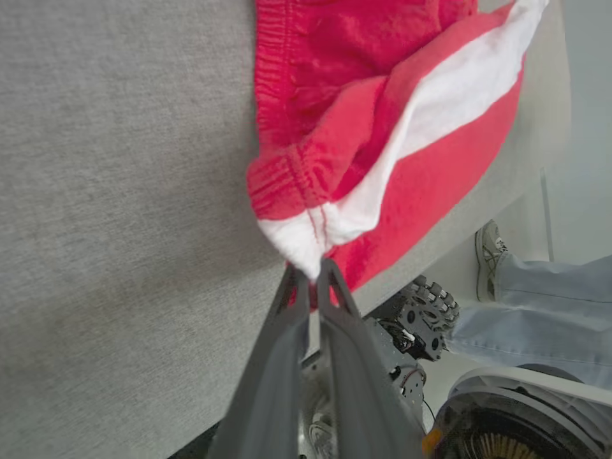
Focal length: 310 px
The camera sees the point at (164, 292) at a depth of 146 millimetres.
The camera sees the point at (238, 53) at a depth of 163 millimetres.
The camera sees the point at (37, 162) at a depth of 117 millimetres.
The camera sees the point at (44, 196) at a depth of 119 millimetres.
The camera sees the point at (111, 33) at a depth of 130 millimetres.
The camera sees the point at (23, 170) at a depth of 115 millimetres.
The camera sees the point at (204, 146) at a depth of 154 millimetres.
